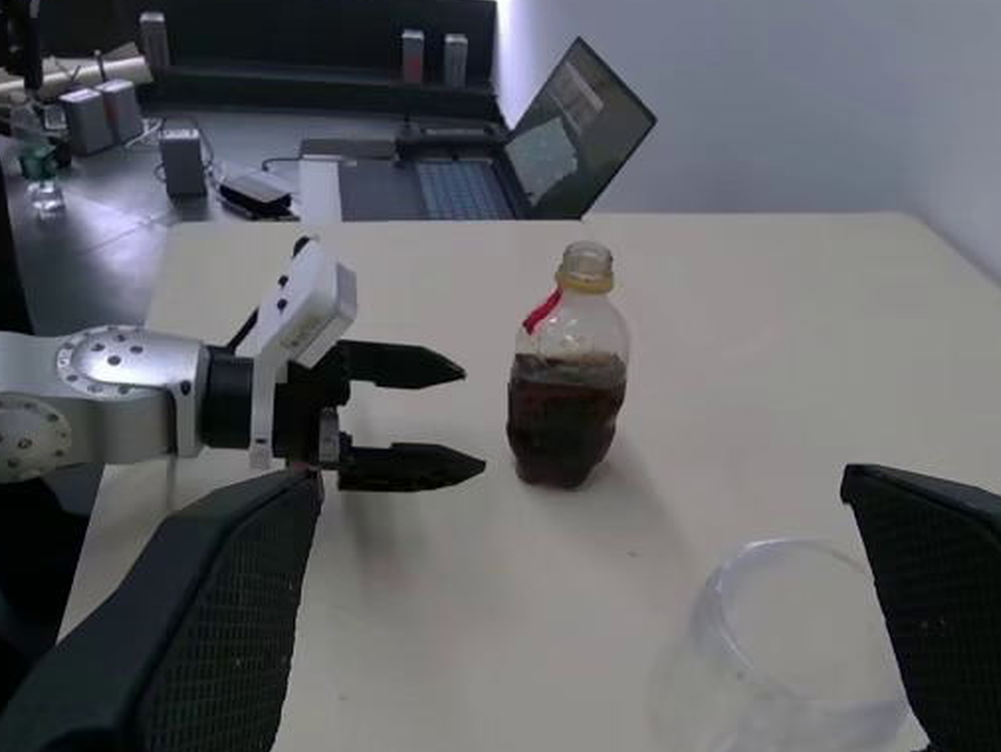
(1) the dark brown drink, width
[metres]
Solution: 0.062
